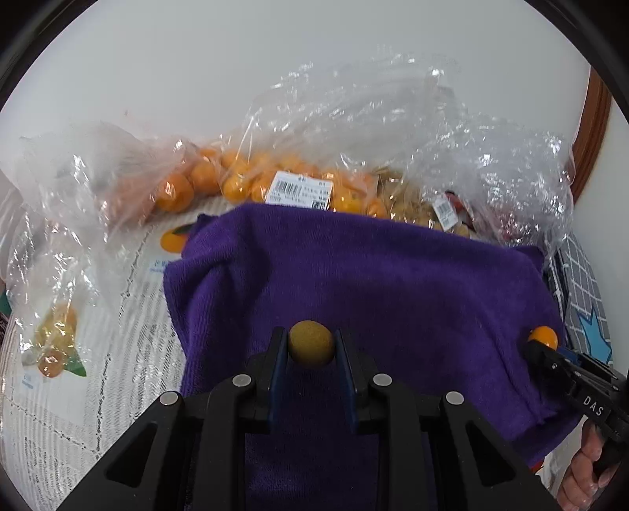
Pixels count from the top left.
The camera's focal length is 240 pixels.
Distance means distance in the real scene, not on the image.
How much distance lies between point [139, 326] and point [135, 279], point to point?
44 mm
How much distance lies between point [149, 151] and point [153, 228], point to point?
75 mm
How much distance lies between point [151, 136] and point [238, 368], point to point?
310 mm
